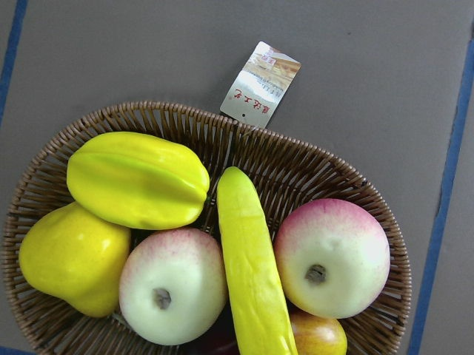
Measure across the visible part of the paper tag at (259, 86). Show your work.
Physical size: about 4.2 cm
Opposite edges: (239, 74), (281, 99)
Size in the image = sqrt((281 - 239)^2 + (99 - 74)^2) = 49 px
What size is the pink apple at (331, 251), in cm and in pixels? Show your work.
Physical size: about 7.9 cm
Opposite edges: (320, 198), (346, 316)
Size in the image = sqrt((346 - 320)^2 + (316 - 198)^2) = 121 px
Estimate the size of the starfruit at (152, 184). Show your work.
Physical size: about 10.0 cm
Opposite edges: (69, 161), (205, 199)
Size in the image = sqrt((205 - 69)^2 + (199 - 161)^2) = 141 px
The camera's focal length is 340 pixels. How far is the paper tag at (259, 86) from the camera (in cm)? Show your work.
Depth = focal length * physical size / size in the image = 340 * 4.2 / 49 = 29.1 cm
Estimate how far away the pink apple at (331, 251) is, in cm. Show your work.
Depth = focal length * physical size / size in the image = 340 * 7.9 / 121 = 22.2 cm
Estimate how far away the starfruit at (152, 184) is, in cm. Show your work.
Depth = focal length * physical size / size in the image = 340 * 10.0 / 141 = 24.1 cm
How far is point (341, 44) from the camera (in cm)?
30.1
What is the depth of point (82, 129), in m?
0.26
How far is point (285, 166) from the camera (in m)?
0.28
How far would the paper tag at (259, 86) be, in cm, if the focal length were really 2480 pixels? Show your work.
Depth = focal length * physical size / size in the image = 2480 * 4.2 / 49 = 212.6 cm
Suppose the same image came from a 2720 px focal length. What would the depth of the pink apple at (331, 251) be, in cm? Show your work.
Depth = focal length * physical size / size in the image = 2720 * 7.9 / 121 = 177.6 cm
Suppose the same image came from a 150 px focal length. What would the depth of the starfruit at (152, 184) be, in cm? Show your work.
Depth = focal length * physical size / size in the image = 150 * 10.0 / 141 = 10.6 cm
